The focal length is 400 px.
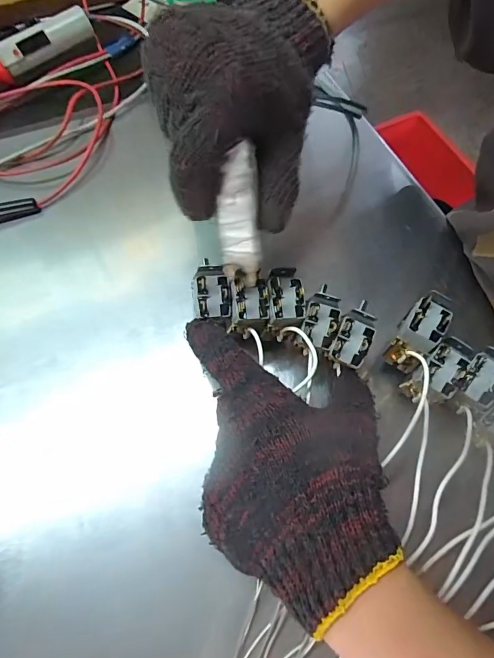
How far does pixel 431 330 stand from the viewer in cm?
25.3

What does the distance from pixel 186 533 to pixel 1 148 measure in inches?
37.79

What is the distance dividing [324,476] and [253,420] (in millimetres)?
48

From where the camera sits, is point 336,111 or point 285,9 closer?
point 285,9

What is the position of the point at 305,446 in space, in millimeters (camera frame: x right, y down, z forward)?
(33, 64, 224)

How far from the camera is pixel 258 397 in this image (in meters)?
0.239

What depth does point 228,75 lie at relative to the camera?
19.1 cm

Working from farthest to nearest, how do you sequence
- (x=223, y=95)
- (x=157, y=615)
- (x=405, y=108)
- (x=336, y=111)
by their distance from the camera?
(x=405, y=108) > (x=157, y=615) > (x=336, y=111) > (x=223, y=95)

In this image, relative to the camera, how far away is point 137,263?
105.0 cm

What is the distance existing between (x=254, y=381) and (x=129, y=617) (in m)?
0.905

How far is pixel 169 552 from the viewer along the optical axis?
3.374 feet

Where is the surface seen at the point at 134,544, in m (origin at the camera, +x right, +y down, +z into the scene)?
(-0.271, 0.524, 1.037)

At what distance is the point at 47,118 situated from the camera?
427 millimetres

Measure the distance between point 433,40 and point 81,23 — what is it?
1.511m

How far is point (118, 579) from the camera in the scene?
0.977 metres

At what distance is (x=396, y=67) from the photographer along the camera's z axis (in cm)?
147.0

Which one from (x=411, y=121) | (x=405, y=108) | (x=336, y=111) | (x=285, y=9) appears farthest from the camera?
(x=405, y=108)

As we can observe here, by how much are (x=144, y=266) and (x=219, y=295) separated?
2.737 ft

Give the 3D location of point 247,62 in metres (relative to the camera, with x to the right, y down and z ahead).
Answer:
(0.001, -0.133, 0.196)

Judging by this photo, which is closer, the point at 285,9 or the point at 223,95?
the point at 223,95

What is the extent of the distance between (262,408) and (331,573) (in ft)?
0.283

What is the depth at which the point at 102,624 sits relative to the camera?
86.4 centimetres

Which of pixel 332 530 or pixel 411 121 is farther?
pixel 411 121
